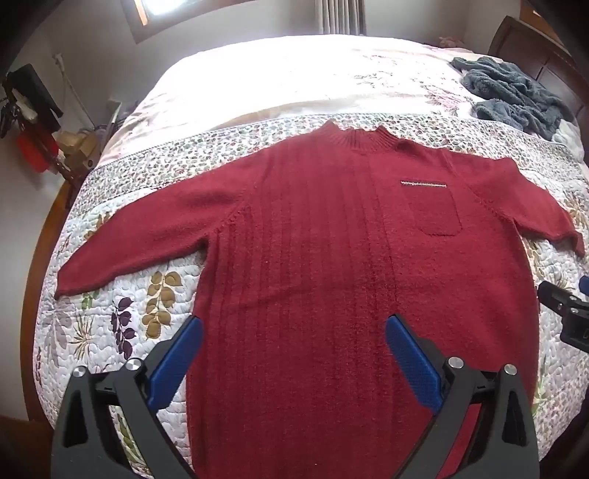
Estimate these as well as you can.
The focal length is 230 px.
Depth of point x=299, y=320 from the viewer? Estimated at 22.3 cm.
Depth of point x=316, y=422 from the viewer? Estimated at 17.0 cm.
Depth of point x=211, y=325 from the viewer? Estimated at 22.4 cm.
Depth of point x=474, y=315 from the viewer? Estimated at 20.0 cm.
Depth of point x=221, y=114 from the viewer? Estimated at 47.6 cm.
Depth of point x=306, y=406 from the viewer? Estimated at 17.9 cm.
If I drew a straight line from point x=211, y=325 to point x=221, y=114, how long would it be? Roughly 50.4 cm.
Distance from camera to point x=108, y=309: does it exceed 20 cm? (yes/no) Yes
